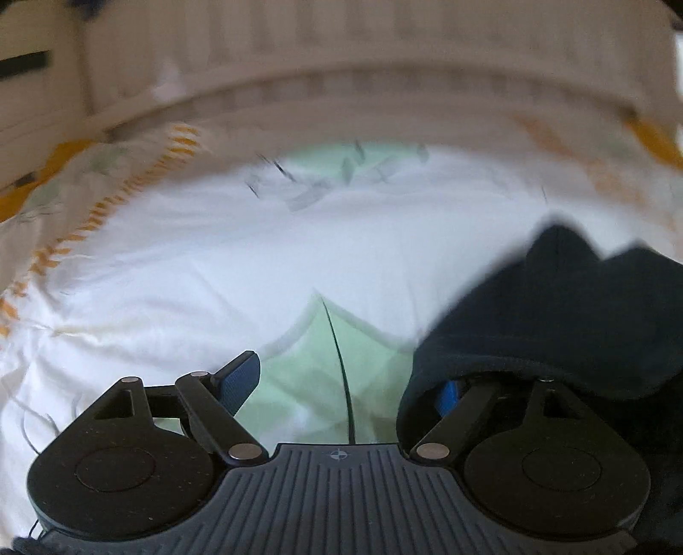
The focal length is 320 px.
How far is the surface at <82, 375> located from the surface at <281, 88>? 79.7cm
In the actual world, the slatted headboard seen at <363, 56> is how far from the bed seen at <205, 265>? 70.1cm
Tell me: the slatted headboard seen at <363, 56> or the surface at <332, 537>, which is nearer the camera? the surface at <332, 537>
